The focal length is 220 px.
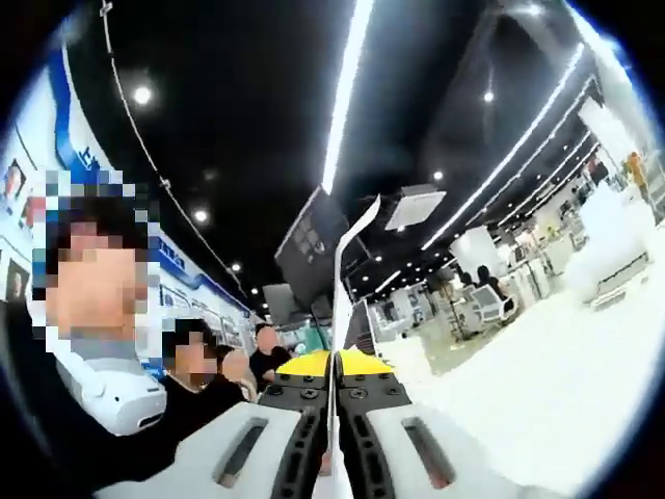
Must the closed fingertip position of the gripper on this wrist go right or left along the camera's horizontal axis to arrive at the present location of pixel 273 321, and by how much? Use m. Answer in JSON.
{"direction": "left", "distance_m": 0.481}

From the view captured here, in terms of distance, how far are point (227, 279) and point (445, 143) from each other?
468.1cm

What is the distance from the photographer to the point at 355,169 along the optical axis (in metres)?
2.760

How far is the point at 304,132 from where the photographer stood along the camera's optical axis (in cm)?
207.6

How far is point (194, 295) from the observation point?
2531 mm

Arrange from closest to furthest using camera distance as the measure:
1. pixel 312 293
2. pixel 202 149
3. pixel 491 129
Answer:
pixel 312 293 < pixel 202 149 < pixel 491 129

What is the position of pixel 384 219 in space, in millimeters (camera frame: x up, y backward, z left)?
(570, -3659, -890)

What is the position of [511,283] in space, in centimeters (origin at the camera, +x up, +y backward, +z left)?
(-46.1, -249.8, -272.6)

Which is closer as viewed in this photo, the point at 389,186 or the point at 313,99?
the point at 313,99

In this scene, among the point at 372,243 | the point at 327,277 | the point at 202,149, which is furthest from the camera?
the point at 372,243

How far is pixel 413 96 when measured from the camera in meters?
1.885

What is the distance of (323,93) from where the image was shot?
1.709m

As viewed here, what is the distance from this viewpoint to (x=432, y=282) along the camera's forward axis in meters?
4.739

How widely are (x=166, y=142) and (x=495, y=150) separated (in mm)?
4836

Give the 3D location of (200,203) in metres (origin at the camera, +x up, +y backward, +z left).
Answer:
(0.651, -2.431, 1.736)

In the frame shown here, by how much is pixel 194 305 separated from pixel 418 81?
3.833 meters

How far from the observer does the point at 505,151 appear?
9.292ft

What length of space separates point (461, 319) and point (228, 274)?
4.964m

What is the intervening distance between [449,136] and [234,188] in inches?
118.54

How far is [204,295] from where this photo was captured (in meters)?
2.907

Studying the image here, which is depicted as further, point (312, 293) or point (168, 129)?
point (168, 129)

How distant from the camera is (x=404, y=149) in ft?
8.524

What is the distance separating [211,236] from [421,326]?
16.434 feet

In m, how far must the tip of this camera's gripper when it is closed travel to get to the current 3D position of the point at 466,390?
0.554

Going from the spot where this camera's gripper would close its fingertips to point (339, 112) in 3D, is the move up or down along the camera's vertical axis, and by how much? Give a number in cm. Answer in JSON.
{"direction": "up", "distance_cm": 120.2}

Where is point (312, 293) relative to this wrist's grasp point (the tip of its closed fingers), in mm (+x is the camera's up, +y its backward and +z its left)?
(-150, -968, 117)

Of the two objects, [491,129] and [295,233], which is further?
[491,129]
